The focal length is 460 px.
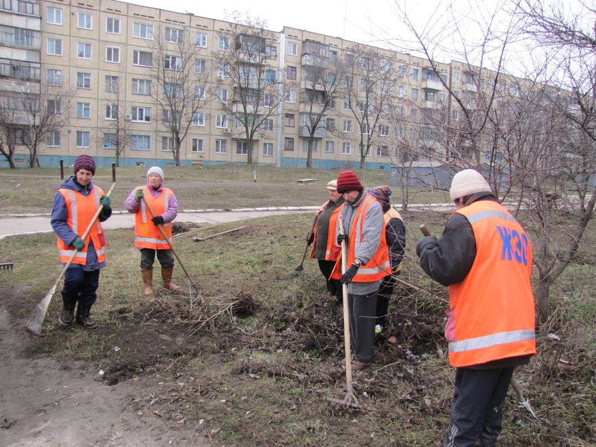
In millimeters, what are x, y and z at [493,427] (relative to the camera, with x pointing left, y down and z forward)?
(-1173, 1221, 2732)

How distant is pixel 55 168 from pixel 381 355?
121 feet

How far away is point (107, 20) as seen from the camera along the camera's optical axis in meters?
39.9

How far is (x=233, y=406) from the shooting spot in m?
3.38

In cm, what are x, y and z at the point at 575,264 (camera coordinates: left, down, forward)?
(-394, 58, 647)

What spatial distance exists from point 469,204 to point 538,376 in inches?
72.8

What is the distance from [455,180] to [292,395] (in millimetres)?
2043

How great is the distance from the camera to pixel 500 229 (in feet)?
7.96

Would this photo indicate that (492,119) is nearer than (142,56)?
Yes

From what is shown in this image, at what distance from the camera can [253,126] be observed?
42268 mm

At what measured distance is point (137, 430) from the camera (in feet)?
10.2

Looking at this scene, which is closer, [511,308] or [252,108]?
[511,308]

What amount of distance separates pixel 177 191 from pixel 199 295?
52.2 feet

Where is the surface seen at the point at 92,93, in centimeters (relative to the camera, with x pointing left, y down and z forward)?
(1797, -1134, 3990)

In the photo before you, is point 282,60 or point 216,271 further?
point 282,60

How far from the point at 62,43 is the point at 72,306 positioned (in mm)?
41654

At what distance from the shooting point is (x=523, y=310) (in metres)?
2.42

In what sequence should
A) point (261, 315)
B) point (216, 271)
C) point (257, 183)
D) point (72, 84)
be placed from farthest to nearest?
point (72, 84)
point (257, 183)
point (216, 271)
point (261, 315)

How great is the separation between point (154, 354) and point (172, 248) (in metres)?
1.74

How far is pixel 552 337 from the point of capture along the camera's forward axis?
13.1 feet

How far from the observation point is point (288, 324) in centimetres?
516

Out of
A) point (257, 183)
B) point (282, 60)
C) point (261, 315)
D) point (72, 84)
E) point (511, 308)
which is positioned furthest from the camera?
point (282, 60)

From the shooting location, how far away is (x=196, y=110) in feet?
137
